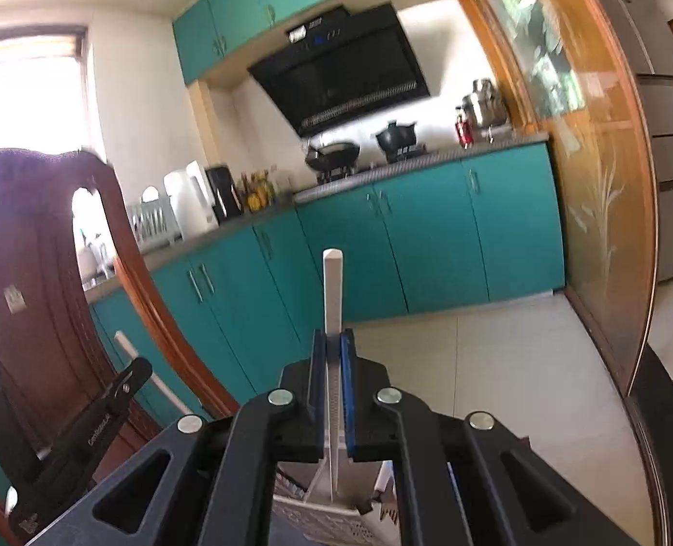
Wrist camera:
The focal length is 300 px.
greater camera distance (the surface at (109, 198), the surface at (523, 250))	surface at (523, 250)
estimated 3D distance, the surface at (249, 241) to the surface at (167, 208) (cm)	37.2
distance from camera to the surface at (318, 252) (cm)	157.0
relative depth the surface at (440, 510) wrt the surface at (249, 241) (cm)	-112.3
